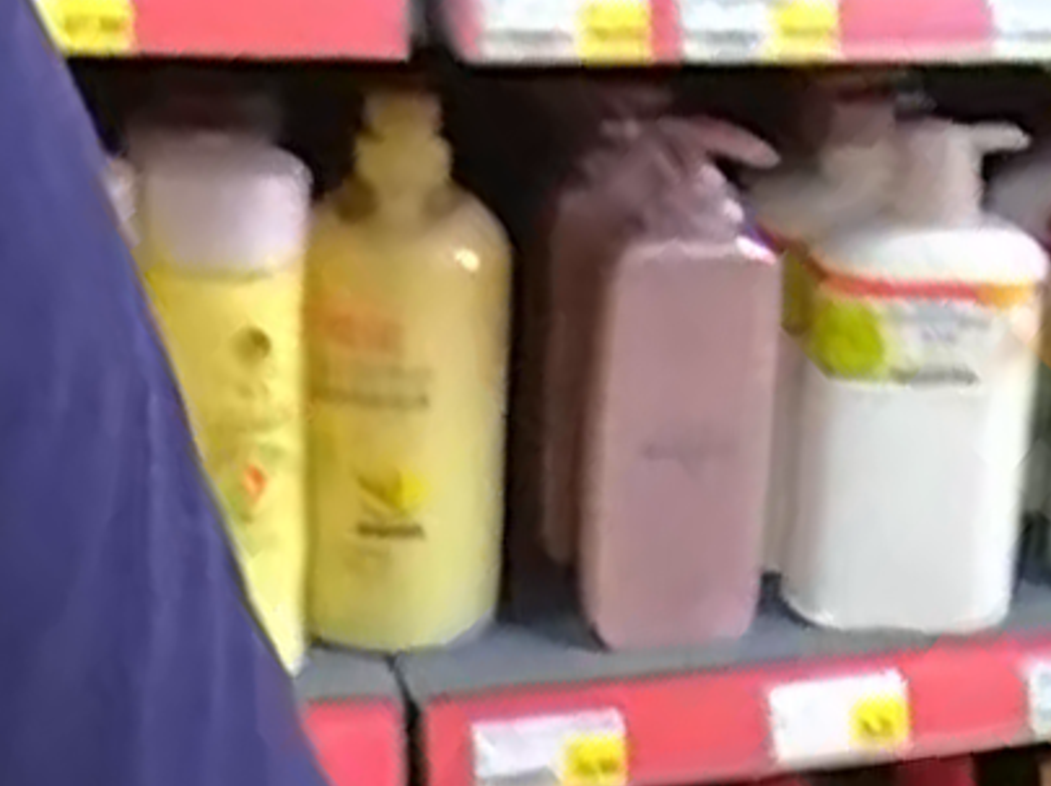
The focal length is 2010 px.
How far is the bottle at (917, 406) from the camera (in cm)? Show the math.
Endpoints: (929, 120), (907, 633)
Actual size ≈ 23.1 cm
Size in the image = √((929 − 907)² + (633 − 120)²) = 513 px
Distance = focal length × actual size ÷ size in the image = 2010 × 23.1 ÷ 513 = 90.5 cm
